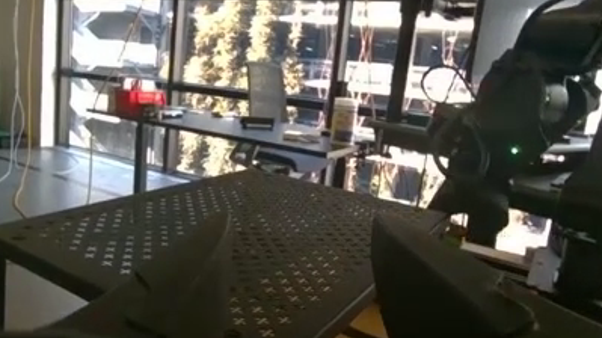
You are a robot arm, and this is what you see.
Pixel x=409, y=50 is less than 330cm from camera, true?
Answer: yes
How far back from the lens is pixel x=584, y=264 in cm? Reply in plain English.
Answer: About 66.6cm.
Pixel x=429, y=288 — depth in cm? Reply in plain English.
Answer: Somewhere near 8.1cm.
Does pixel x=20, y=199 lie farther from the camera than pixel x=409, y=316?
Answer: yes
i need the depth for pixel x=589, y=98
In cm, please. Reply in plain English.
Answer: The camera is 51.4cm from pixel x=589, y=98.
